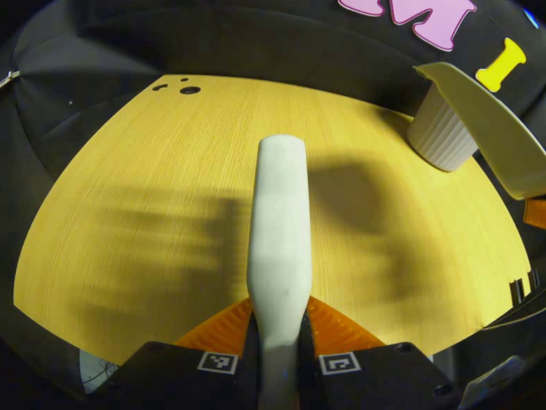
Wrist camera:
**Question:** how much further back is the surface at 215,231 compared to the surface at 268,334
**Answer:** about 6.2 inches

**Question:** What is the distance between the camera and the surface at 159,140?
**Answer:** about 13.4 inches

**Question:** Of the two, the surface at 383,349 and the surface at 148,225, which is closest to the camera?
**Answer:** the surface at 383,349

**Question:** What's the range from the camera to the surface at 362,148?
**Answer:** about 16.5 inches

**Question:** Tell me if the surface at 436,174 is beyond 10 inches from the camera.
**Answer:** yes

